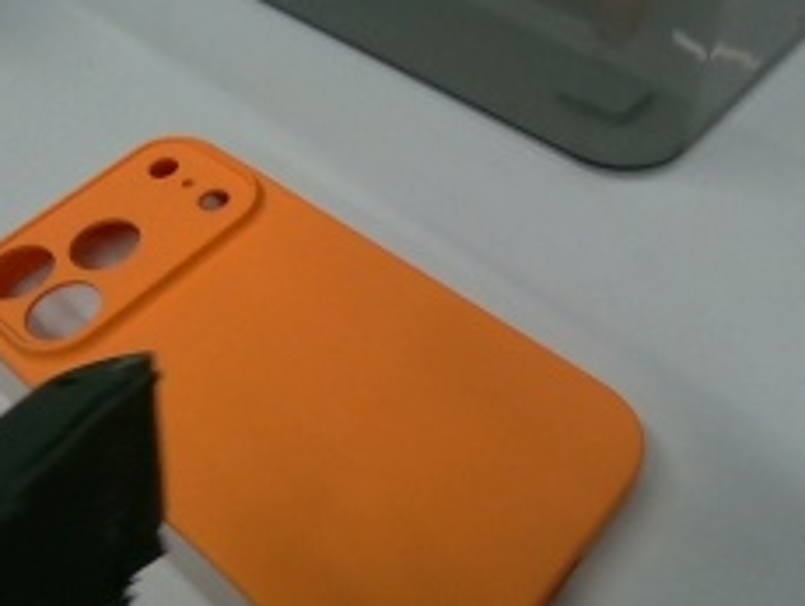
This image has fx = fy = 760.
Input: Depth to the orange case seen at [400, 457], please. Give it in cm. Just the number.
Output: 14.4
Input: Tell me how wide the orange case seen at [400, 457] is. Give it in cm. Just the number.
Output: 7.2
